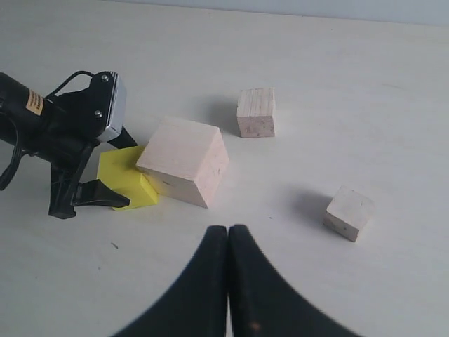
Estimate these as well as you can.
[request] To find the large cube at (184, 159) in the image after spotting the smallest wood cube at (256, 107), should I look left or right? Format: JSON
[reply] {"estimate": "left"}
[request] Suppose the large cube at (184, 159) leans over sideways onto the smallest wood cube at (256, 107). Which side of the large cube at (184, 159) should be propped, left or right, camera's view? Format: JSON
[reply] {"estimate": "right"}
